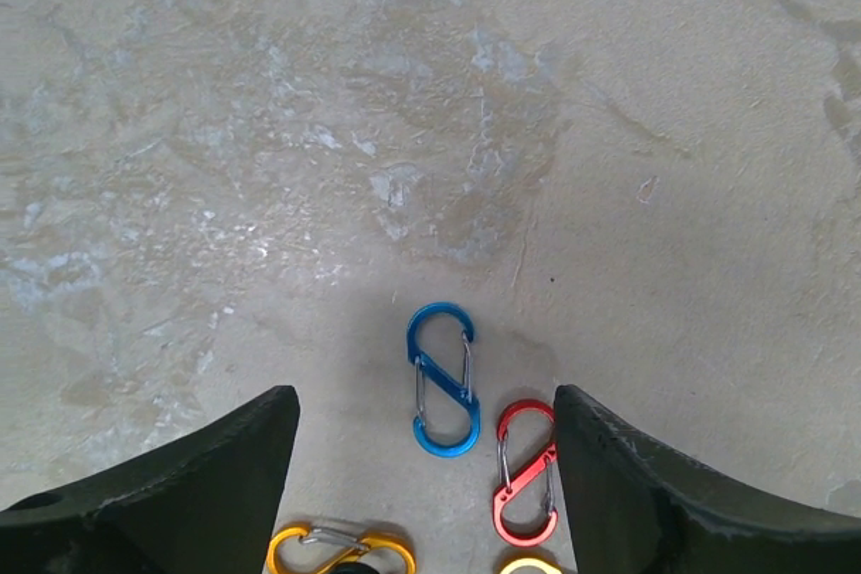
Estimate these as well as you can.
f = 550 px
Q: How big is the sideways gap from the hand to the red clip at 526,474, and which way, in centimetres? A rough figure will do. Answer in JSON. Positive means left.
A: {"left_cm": -3}
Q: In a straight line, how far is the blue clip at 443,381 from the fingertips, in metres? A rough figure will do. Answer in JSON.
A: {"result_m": 0.03}
